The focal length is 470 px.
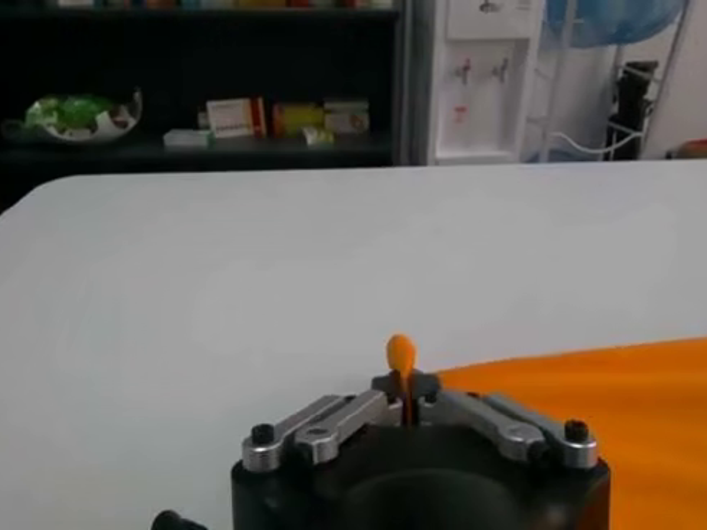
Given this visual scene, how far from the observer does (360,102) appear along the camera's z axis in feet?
5.21

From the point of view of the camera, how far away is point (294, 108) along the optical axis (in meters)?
1.56

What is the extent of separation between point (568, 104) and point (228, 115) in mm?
1226

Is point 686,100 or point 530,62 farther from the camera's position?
point 686,100

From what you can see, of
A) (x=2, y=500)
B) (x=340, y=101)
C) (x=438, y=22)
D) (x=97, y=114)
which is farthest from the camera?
(x=340, y=101)

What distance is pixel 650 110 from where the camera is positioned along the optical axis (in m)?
1.50

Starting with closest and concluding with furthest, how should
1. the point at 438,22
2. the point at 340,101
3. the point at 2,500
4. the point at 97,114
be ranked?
the point at 2,500
the point at 438,22
the point at 97,114
the point at 340,101

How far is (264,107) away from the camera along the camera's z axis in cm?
158.9

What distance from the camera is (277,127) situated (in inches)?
61.17

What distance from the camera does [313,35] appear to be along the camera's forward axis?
1530mm

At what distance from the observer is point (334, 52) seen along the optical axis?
1562 millimetres

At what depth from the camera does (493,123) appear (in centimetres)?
140.2

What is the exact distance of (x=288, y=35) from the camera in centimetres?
153.0

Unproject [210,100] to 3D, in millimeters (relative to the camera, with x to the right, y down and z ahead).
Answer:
(-480, -556, 1630)

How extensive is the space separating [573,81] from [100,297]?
1843mm

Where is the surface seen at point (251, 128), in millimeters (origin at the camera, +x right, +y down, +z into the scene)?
(-331, -442, 1563)

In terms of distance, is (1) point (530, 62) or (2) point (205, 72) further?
(2) point (205, 72)

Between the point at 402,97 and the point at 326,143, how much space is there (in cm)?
28.7

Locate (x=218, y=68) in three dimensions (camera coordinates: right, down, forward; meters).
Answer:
(-0.442, -0.643, 1.577)

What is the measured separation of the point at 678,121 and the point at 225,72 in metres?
1.73

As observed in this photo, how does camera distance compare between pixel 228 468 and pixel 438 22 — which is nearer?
pixel 228 468

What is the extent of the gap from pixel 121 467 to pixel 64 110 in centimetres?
151.0

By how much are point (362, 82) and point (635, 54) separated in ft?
3.16
